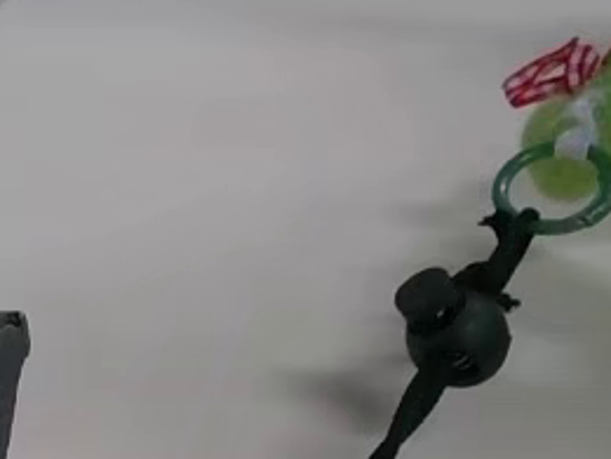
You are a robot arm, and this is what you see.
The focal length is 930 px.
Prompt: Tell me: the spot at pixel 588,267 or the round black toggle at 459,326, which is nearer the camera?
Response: The round black toggle at 459,326

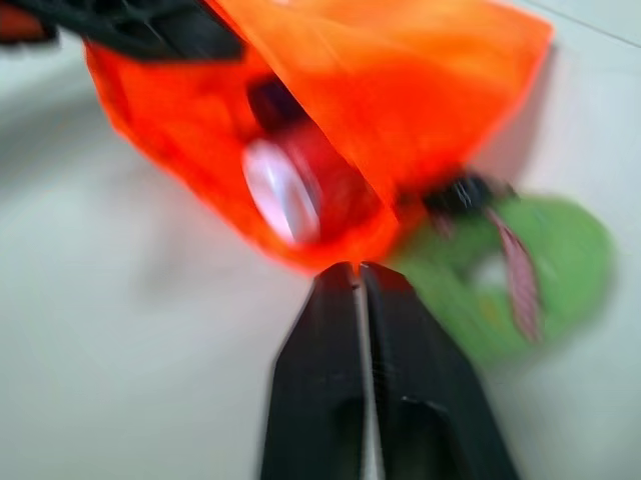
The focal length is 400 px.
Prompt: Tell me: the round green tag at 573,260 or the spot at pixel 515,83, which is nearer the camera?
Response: The round green tag at 573,260

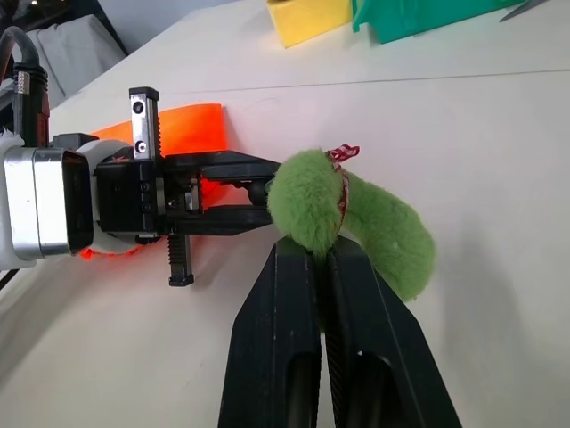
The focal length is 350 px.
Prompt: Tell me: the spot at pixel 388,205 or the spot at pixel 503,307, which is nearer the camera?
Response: The spot at pixel 388,205

